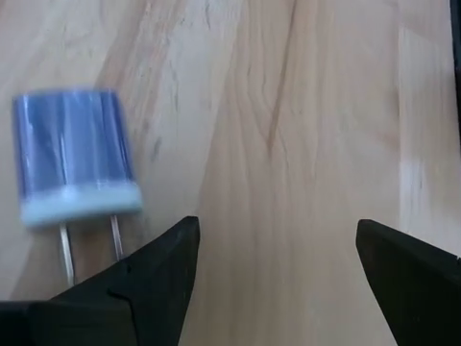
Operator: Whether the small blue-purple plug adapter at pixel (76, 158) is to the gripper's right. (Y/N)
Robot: N.
